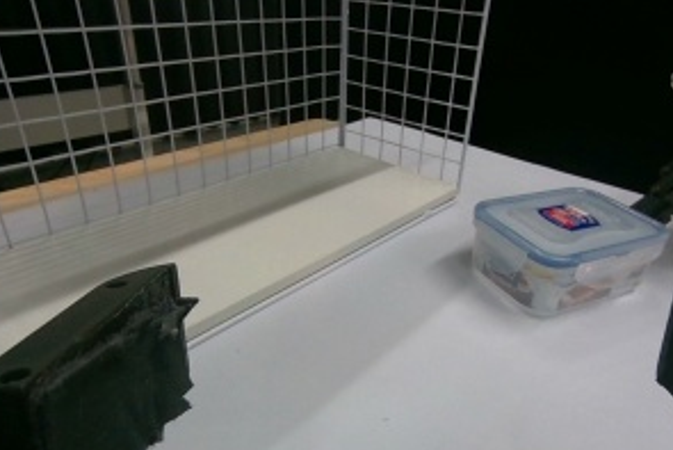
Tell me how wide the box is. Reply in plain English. I'd put it at 0.133 meters.
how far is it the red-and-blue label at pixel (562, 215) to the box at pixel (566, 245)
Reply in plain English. Around 0.044 meters, point to point.
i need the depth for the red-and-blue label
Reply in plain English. Roughly 0.356 meters from the viewpoint.
